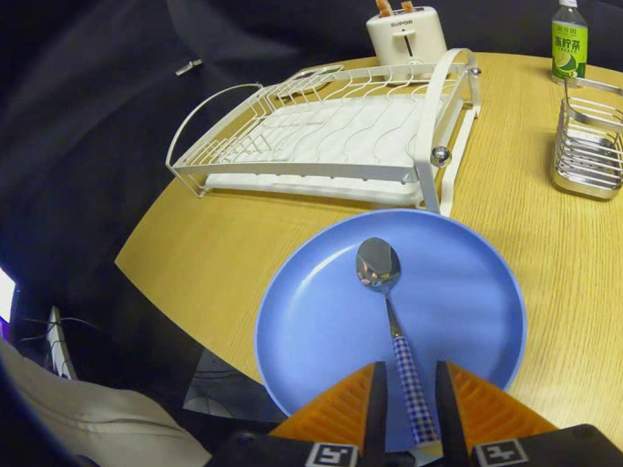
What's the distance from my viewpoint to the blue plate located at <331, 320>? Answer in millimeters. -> 222 mm.
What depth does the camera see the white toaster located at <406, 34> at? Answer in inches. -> 13.6 in.
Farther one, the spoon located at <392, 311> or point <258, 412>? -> Point <258, 412>.
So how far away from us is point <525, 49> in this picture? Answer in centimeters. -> 45.4 cm.
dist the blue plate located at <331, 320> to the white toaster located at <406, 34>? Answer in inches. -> 18.1 in.
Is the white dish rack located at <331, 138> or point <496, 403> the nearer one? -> Point <496, 403>.
